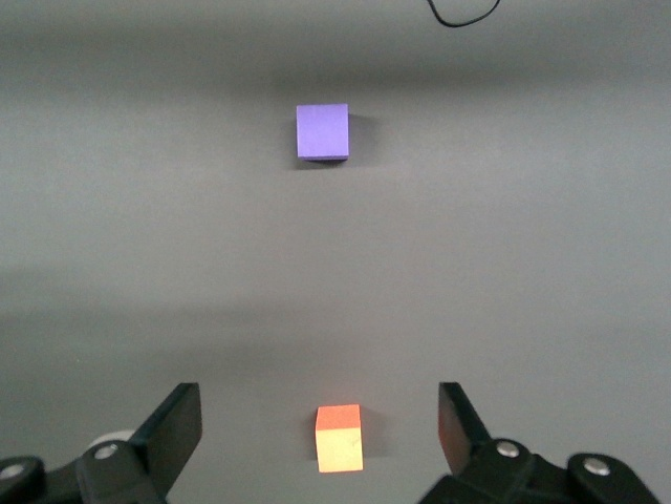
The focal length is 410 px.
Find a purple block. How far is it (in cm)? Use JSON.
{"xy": [322, 125], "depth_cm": 48.8}
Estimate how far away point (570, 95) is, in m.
0.529
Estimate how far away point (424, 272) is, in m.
0.567
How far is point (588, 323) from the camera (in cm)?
57.4
